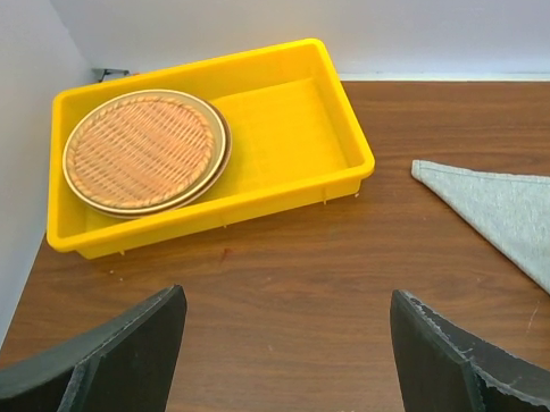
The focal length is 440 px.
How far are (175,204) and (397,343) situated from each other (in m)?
0.420

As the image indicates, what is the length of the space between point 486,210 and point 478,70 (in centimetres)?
26.4

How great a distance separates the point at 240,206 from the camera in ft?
1.658

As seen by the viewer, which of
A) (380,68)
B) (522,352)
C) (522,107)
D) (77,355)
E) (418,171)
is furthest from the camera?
(380,68)

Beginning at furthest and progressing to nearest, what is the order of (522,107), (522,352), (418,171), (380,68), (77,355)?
1. (380,68)
2. (522,107)
3. (418,171)
4. (522,352)
5. (77,355)

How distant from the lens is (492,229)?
501 mm

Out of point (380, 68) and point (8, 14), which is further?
point (380, 68)

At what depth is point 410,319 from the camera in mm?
118

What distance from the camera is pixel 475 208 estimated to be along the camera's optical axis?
518mm

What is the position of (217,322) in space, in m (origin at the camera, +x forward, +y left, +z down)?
(0.483, 0.062, 0.128)

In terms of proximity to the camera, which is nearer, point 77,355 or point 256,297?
point 77,355

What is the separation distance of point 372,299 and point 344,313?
0.035 m

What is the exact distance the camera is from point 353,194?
0.554 metres

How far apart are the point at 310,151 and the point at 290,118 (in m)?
0.067

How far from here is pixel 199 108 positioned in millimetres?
601

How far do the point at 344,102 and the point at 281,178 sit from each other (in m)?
0.125

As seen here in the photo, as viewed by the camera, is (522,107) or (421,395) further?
(522,107)

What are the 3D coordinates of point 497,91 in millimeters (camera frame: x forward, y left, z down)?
(625, -324, -167)

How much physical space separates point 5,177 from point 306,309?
390mm

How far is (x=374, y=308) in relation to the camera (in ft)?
1.546

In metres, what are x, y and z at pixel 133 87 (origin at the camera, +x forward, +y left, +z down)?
(0.630, 0.192, -0.161)

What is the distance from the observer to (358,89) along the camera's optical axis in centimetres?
65.7

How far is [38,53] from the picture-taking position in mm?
615
